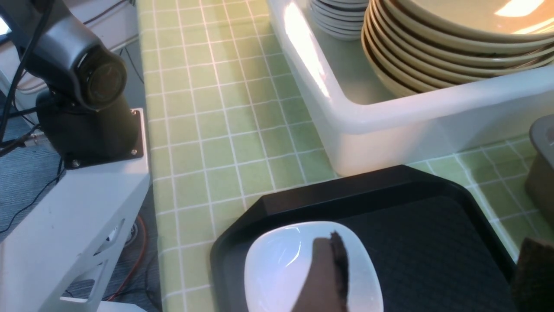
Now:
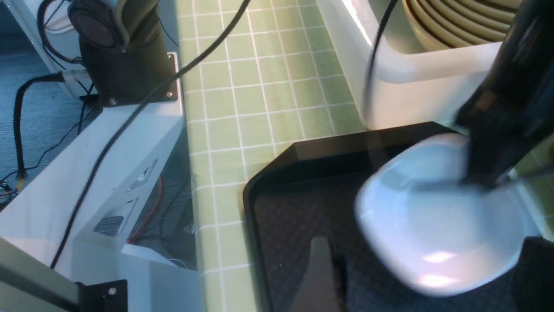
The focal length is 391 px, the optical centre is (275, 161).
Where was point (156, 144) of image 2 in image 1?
[122, 204]
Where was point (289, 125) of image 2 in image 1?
[259, 176]
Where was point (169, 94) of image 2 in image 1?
[133, 152]
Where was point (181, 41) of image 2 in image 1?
[148, 96]
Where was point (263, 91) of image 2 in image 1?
[231, 142]
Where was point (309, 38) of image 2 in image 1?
[277, 86]
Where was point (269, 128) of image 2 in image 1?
[238, 181]
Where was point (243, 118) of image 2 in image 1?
[211, 172]
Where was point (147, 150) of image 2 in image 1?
[112, 211]
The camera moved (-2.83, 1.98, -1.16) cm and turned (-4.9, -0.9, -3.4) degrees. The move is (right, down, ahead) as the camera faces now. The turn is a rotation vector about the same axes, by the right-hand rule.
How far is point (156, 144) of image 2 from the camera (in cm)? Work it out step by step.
In image 1: (122, 204)
Lens distortion: small
Corrected for the turn = (122, 204) rotated by (4.9, 0.9, 3.4) degrees = (128, 161)
Parallax in x = 128 - 156 = -28 px
Pixels from centre = 128 - 275 = -147 px
Depth = (focal length * move right - pixels from centre * move ahead) / parallax = (391 * (-2.83) - (-147) * (-1.16)) / (-28) = (-1106.53 - 170.52) / (-28) = -1277.05 / (-28) = 45.6 cm
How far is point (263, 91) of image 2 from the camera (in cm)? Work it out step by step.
In image 1: (231, 142)
Lens distortion: small
Corrected for the turn = (231, 142) rotated by (4.9, 0.9, 3.4) degrees = (239, 106)
Parallax in x = 239 - 263 = -24 px
Pixels from centre = 239 - 275 = -36 px
Depth = (focal length * move right - pixels from centre * move ahead) / parallax = (391 * (-2.83) - (-36) * (-1.16)) / (-24) = (-1106.53 - 41.76) / (-24) = -1148.29 / (-24) = 47.8 cm
